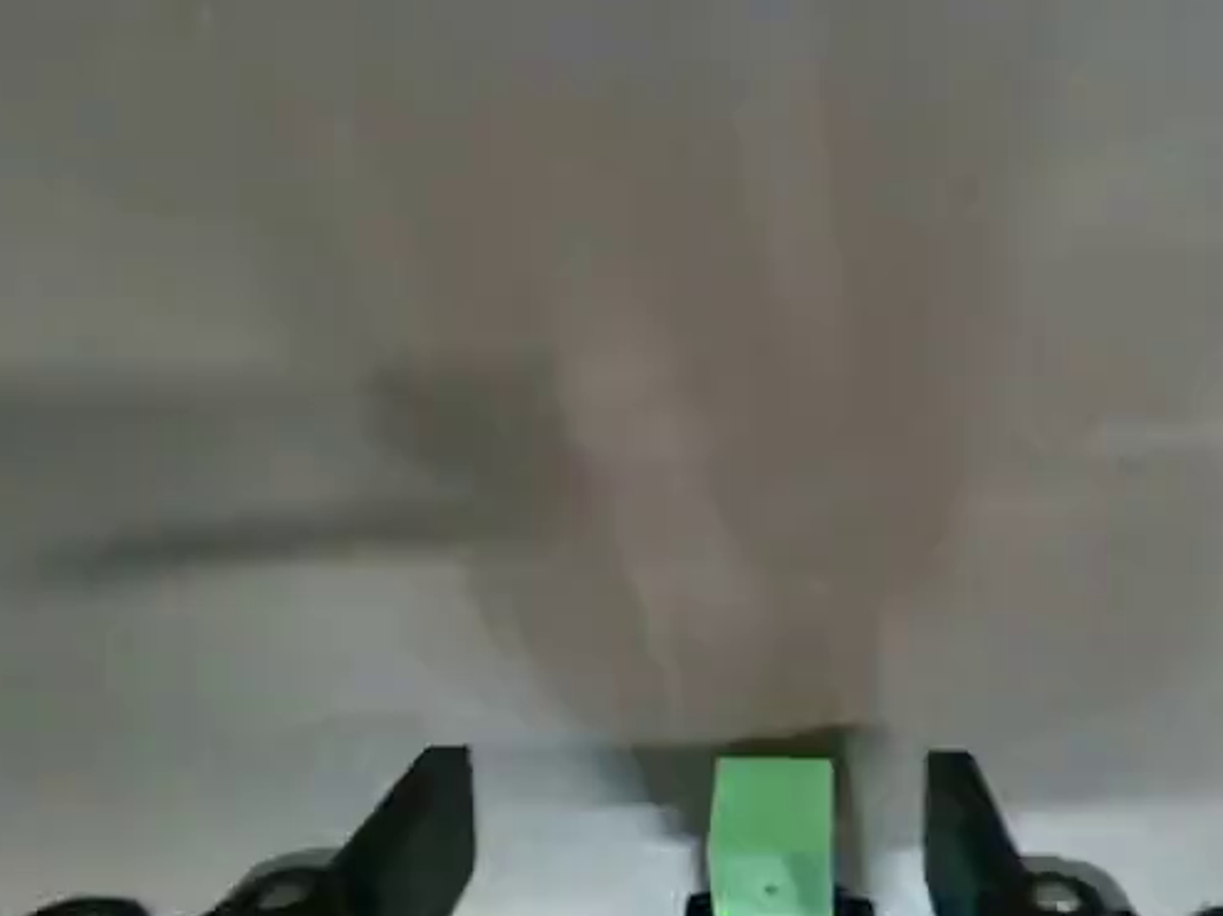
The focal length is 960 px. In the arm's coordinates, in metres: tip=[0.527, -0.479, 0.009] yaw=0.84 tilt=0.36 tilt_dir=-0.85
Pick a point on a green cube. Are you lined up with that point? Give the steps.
Green cube: pixel (771, 840)
Going straight down, the gripper lands at: (703, 780)
Error right in the image ≈ 0.011 m
Error up in the image ≈ -0.001 m
Image right, in the arm's axes = (cos(yaw), sin(yaw)) = (cos(0.84), sin(0.84)) = (0.667, 0.745)
Image up, in the arm's axes = (-sin(yaw), cos(yaw)) = (-0.745, 0.667)
Move = error right × image right + error up × image up = 0.011 × (0.667, 0.745) + (-0.001) × (-0.745, 0.667) = (0.008, 0.008) m
Target = tip + move = (0.527, -0.479) + (0.008, 0.008) = (0.535, -0.471) m
Distance to move = √(0.008² + 0.008²) = 0.011 m
Lined up (within 0.02 m)? 0.011 < 0.02, so yes
